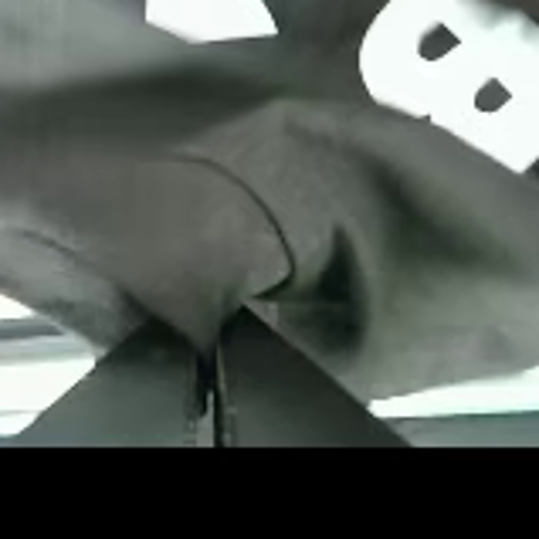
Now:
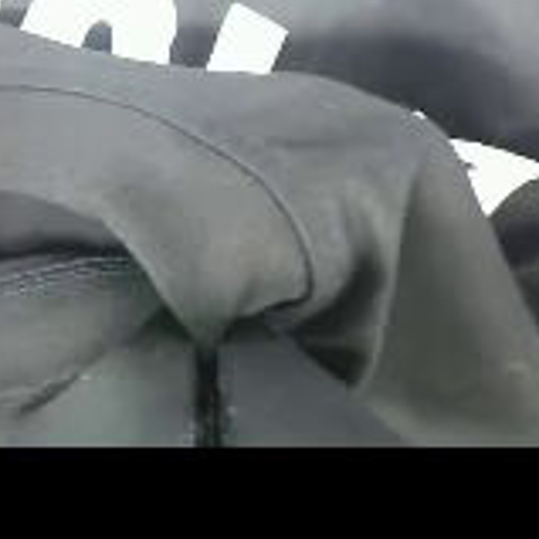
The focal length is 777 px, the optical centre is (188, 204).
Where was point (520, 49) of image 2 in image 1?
out of view
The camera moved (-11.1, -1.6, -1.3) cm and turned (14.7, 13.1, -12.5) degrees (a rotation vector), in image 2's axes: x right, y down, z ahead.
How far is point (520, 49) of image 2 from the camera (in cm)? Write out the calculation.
Same point in image 1: out of view, so can't triangulate
Estimated depth ≈ 24.0 cm
